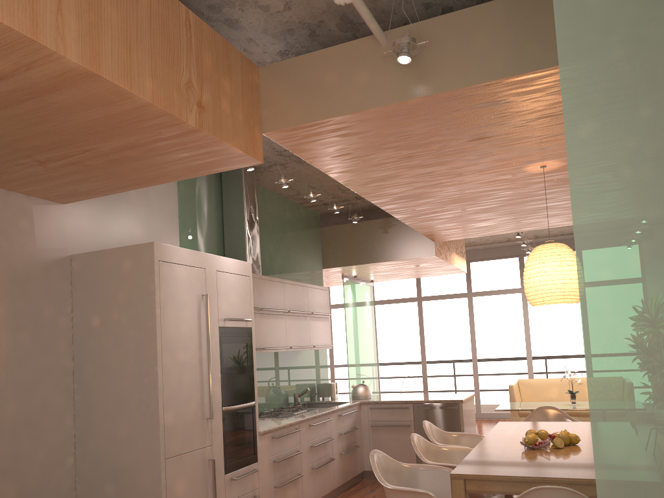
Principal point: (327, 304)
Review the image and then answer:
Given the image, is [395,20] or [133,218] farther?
[133,218]

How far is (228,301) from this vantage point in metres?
4.38

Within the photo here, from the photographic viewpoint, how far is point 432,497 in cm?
324

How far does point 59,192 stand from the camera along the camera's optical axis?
11.9 ft

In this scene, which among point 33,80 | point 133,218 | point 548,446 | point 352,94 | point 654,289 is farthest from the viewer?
point 133,218

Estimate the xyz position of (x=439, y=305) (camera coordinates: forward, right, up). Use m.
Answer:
(11.58, 2.27, -0.01)

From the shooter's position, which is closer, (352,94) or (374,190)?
(352,94)

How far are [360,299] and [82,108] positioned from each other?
696 cm

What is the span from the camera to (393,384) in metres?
11.9

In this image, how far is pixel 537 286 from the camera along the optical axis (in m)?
4.06

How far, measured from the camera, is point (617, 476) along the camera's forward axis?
1.56 meters

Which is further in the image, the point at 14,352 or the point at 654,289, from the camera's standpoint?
the point at 14,352

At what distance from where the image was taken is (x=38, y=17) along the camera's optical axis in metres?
1.94

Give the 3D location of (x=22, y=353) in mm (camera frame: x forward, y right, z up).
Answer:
(3539, -1889, -300)

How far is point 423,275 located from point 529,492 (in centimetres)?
663

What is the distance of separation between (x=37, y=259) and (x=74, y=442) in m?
1.24

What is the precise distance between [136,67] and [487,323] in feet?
31.9

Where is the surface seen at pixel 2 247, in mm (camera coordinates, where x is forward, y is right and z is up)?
(3474, -1976, 347)

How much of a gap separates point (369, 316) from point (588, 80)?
789 cm

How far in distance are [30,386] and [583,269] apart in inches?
130

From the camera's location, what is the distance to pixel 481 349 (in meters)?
11.2

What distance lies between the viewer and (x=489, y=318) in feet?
36.6

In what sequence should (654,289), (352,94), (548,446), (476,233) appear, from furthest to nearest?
(476,233) > (548,446) > (352,94) > (654,289)
